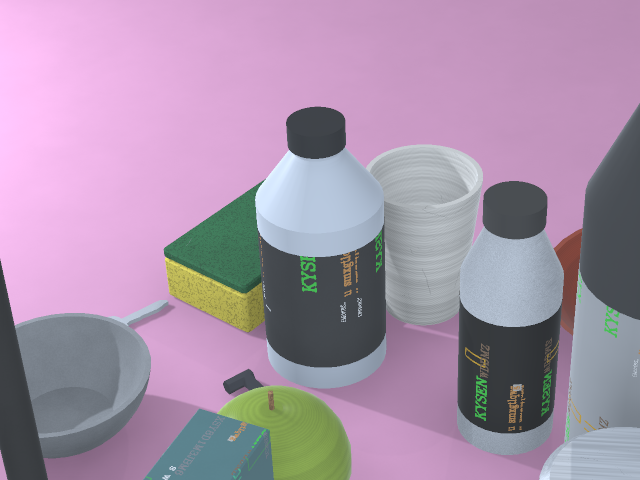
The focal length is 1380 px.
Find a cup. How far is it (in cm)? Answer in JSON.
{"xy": [426, 231], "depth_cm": 74.7}
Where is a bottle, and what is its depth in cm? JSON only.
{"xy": [322, 257], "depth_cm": 70.3}
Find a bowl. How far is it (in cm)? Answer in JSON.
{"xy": [82, 378], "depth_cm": 75.8}
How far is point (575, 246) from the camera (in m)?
0.817
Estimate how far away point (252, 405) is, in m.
0.646
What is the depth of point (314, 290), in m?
0.715
